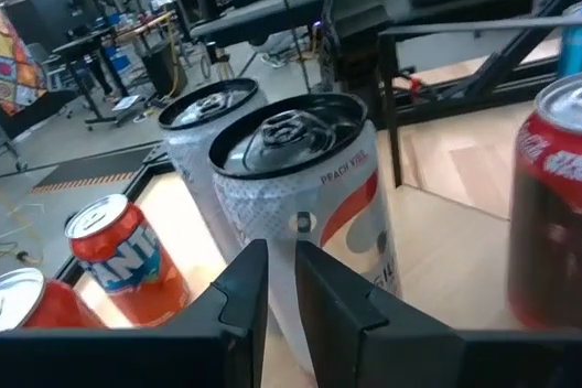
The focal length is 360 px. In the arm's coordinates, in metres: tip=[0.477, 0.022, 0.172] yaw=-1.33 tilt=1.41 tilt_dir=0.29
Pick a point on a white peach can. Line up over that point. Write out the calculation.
White peach can: at (306, 212)
Going straight down, the gripper lands at: (281, 255)
Gap right in the image ≈ 0.011 m
Gap up in the image ≈ 0.003 m
Image right, in the arm's axes = (cos(yaw), sin(yaw)) = (cos(-1.33), sin(-1.33)) = (0.238, -0.971)
Image up, in the arm's axes = (-sin(yaw), cos(yaw)) = (0.971, 0.238)
Move = gap right × image right + gap up × image up = 0.011 × (0.238, -0.971) + 0.003 × (0.971, 0.238) = (0.006, -0.010) m
Target = tip + move = (0.477, 0.022) + (0.006, -0.010) = (0.483, 0.012) m
Distance to move = √(0.006² + (-0.010)²) = 0.012 m
Lined up before the move (within 0.02 m)? 0.012 < 0.02, so yes
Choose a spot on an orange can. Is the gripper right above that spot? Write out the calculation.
Orange can: at (118, 256)
Going straight down, the gripper lands at: (281, 255)
Gap right in the image ≈ -0.143 m
Gap up in the image ≈ 0.136 m
Image right, in the arm's axes = (cos(yaw), sin(yaw)) = (cos(-1.33), sin(-1.33)) = (0.238, -0.971)
Image up, in the arm's axes = (-sin(yaw), cos(yaw)) = (0.971, 0.238)
Move = gap right × image right + gap up × image up = -0.143 × (0.238, -0.971) + 0.136 × (0.971, 0.238) = (0.098, 0.171) m
Target = tip + move = (0.477, 0.022) + (0.098, 0.171) = (0.575, 0.193) m
Distance to move = √(0.098² + 0.171²) = 0.197 m
Lined up (within 0.02 m)? 0.197 ≥ 0.02, so no
